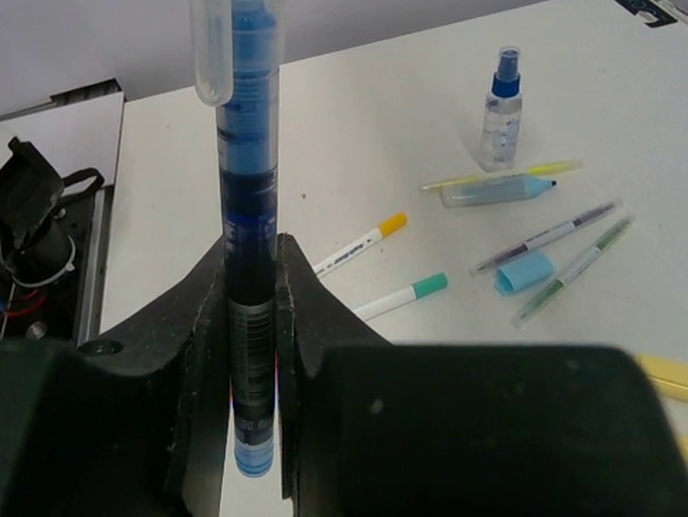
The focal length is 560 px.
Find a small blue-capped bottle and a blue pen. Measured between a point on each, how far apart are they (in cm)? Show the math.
Small blue-capped bottle: at (504, 98), depth ≈ 48.5 cm
Blue pen: at (524, 186), depth ≈ 51.5 cm
Offset across the image ≈ 8.3 cm
Depth offset = 51.5 - 48.5 = 3.0 cm
Total distance = √(offset across the image² + depth offset²) = √(8.3² + 3.0²) = 8.8 cm
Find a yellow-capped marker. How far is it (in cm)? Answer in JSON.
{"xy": [397, 222], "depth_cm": 51.8}
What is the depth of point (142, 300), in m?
0.517
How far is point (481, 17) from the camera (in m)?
0.741
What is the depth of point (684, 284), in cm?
42.9
